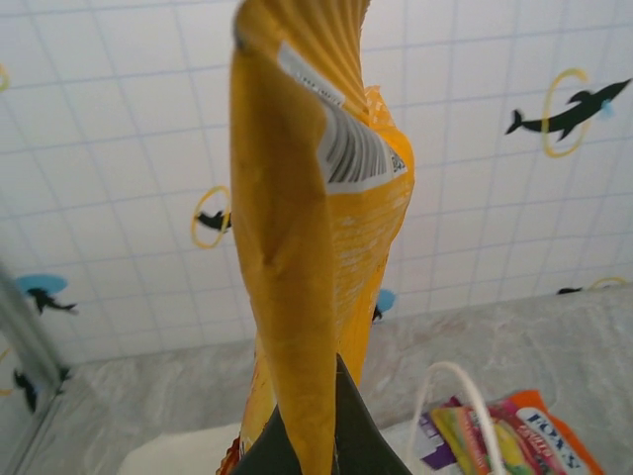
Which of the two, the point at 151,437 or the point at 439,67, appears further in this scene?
the point at 151,437

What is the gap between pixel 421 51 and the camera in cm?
49.2

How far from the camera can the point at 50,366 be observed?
2.153ft

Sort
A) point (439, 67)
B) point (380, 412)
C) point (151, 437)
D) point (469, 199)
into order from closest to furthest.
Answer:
point (380, 412), point (439, 67), point (151, 437), point (469, 199)

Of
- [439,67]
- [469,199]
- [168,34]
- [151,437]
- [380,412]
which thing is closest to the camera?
[380,412]

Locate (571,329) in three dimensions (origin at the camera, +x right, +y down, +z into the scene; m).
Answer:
(0.430, 0.150, 0.644)

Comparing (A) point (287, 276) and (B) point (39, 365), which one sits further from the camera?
(B) point (39, 365)

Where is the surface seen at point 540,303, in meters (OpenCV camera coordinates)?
(0.410, 0.116, 0.700)

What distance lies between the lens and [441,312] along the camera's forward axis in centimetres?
70.4

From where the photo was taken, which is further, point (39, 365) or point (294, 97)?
point (39, 365)

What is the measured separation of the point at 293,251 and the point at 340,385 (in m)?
0.03

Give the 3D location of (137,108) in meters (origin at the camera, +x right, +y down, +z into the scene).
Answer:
(-0.223, -0.164, 0.483)

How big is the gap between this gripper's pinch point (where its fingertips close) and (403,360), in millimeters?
565

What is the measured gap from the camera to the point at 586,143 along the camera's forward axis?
0.59m

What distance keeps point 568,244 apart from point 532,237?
79 mm

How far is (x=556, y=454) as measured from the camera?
1.483ft

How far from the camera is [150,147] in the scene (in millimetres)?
511

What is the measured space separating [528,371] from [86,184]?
0.69 metres

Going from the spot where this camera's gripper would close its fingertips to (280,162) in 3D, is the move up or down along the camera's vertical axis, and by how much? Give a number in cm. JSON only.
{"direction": "up", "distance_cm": 4.6}

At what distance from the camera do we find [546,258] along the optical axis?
0.70 metres

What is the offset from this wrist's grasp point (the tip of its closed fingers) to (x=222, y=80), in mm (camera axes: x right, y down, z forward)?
(-118, -230, 385)

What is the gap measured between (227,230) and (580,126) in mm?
550

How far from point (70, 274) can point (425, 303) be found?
1.966ft

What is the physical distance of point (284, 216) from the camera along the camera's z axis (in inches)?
2.69

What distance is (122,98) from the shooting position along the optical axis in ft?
1.56

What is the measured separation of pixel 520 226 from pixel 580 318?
0.630 ft

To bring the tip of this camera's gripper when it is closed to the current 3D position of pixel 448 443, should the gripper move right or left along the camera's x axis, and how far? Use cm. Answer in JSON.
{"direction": "right", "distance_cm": 16.0}
